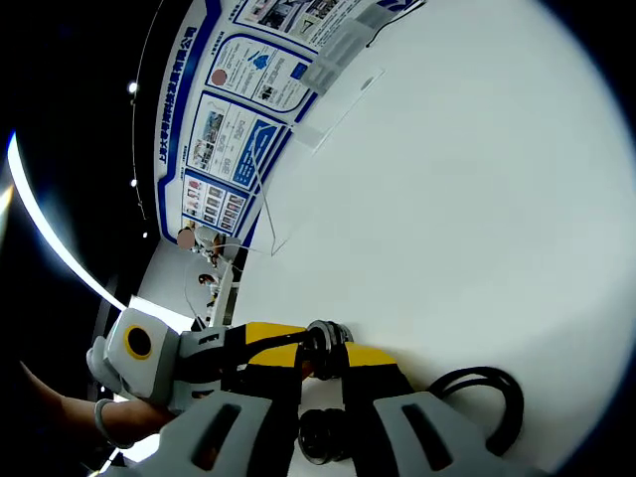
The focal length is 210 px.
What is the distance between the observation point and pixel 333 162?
298 millimetres

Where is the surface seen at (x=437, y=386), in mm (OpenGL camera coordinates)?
(50, -61, -66)

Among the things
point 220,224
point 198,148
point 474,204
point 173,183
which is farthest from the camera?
point 220,224

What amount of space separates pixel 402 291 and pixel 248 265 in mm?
626

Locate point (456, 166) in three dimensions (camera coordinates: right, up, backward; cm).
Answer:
(8.1, 4.8, -10.1)

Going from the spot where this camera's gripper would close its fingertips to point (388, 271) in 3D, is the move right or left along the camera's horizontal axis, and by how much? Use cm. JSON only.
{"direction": "right", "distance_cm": 3.8}

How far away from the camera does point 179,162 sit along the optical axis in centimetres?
223.3

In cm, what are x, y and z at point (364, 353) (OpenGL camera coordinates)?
(2.0, -5.2, -9.1)

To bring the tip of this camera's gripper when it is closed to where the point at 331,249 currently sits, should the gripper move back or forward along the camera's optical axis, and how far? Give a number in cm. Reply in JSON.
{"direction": "forward", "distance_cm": 7.9}

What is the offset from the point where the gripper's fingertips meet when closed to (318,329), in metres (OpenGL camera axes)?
(-0.006, 0.006, -0.007)

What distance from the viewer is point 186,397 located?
0.104m

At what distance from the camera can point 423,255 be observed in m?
0.106

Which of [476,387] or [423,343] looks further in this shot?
[423,343]

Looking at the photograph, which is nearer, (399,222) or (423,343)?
(423,343)

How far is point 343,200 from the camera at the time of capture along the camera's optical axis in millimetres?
222

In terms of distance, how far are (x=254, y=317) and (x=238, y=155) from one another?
2.397m

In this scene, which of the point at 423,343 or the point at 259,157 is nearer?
the point at 423,343

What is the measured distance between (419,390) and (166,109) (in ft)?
9.646

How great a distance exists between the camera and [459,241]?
88 mm

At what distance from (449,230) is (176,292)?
4773 mm

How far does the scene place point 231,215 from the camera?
308.4 centimetres

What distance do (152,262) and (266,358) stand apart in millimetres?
4993

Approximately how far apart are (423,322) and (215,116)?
253.4cm

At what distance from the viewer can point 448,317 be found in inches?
3.11

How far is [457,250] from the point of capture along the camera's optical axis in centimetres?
8.7

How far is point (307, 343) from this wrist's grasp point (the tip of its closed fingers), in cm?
1.7

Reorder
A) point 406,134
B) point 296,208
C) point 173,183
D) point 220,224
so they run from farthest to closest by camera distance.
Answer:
1. point 220,224
2. point 173,183
3. point 296,208
4. point 406,134
